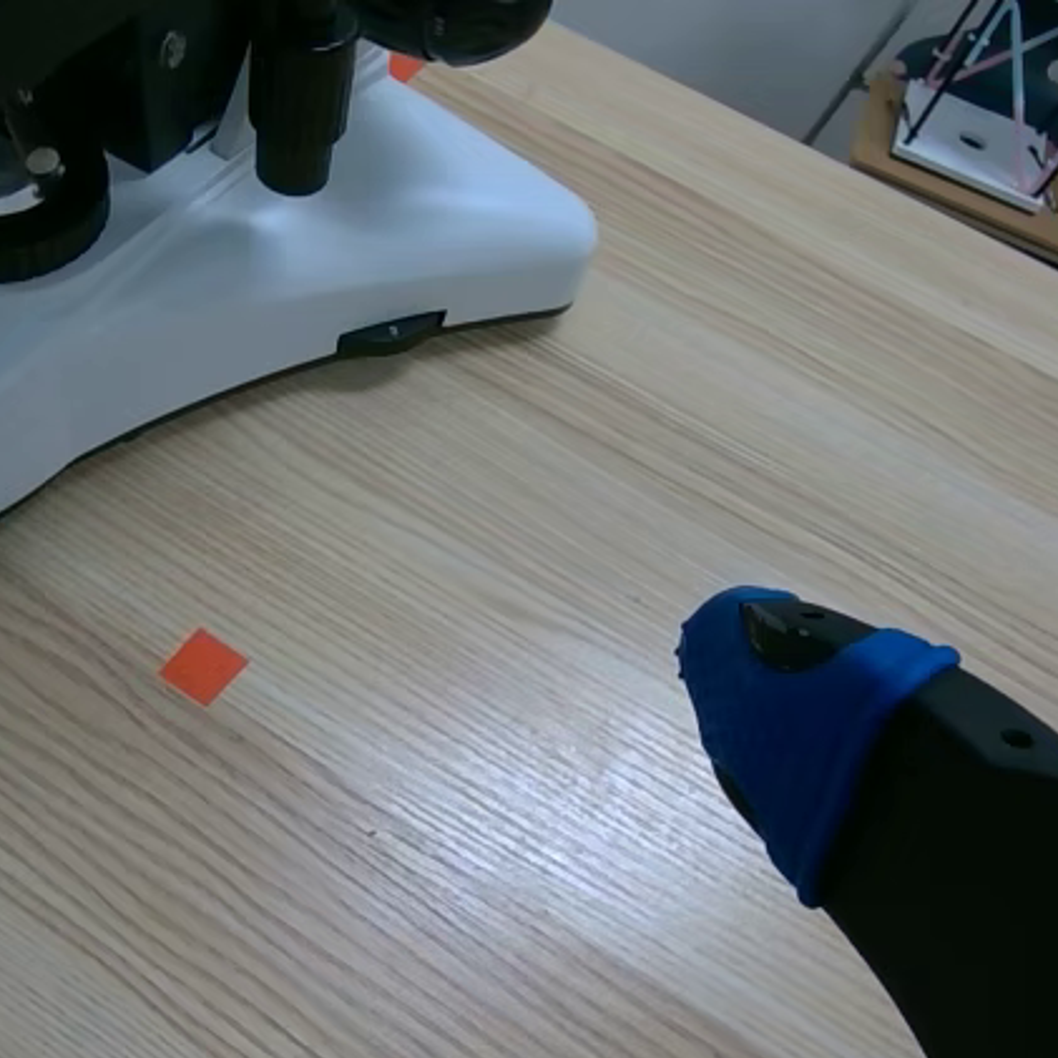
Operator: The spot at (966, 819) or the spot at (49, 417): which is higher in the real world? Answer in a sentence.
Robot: Of the spot at (966, 819) and the spot at (49, 417), the spot at (966, 819) is higher.
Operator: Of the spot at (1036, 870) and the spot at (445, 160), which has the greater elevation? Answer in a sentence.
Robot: Of the spot at (1036, 870) and the spot at (445, 160), the spot at (1036, 870) is higher.
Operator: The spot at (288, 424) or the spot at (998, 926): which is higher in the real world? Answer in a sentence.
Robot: Of the spot at (288, 424) and the spot at (998, 926), the spot at (998, 926) is higher.
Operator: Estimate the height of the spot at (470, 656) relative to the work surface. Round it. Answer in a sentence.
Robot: Measured up from the work surface, the spot at (470, 656) is at 0 cm.
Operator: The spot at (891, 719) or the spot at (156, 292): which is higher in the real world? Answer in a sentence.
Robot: Of the spot at (891, 719) and the spot at (156, 292), the spot at (891, 719) is higher.
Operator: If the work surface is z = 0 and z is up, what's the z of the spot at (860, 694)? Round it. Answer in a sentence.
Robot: Measured up from the work surface, the spot at (860, 694) is at 20 cm.
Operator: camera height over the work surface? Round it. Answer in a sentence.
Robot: The camera is 28 cm above the work surface.
